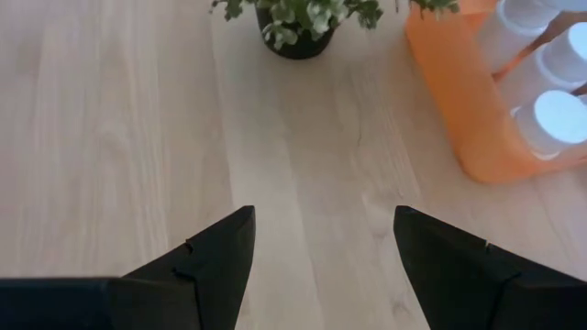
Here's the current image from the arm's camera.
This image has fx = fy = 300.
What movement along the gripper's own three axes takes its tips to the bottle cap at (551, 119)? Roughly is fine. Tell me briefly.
Approximately 14 centimeters right, 2 centimeters up and 8 centimeters forward.

